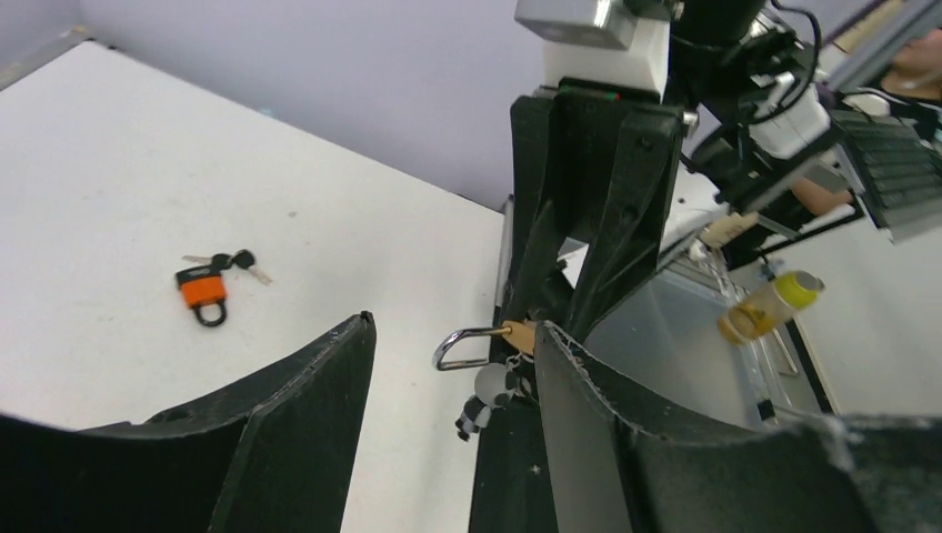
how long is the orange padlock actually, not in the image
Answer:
71 mm
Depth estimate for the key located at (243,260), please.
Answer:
592 mm
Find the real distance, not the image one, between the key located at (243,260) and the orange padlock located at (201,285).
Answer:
67 mm
